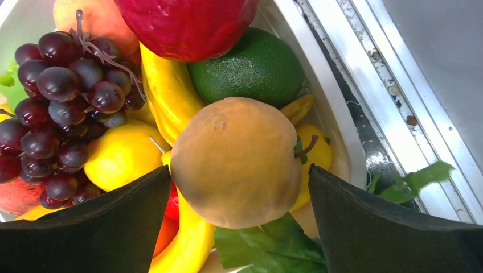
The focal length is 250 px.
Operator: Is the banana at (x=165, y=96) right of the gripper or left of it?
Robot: Left
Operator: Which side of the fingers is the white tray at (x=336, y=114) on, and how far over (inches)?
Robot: Right by 2.2 inches
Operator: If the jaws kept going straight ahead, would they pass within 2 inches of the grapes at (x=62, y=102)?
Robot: No
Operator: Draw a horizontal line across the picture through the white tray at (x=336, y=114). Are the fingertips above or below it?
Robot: Below
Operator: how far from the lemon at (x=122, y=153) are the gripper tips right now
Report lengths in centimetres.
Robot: 10.2 centimetres
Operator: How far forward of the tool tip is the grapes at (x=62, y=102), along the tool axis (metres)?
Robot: 0.032 metres
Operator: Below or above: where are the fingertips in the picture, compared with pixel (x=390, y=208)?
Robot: Above
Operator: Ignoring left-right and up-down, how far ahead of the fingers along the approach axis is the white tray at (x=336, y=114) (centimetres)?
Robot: 2.0 centimetres
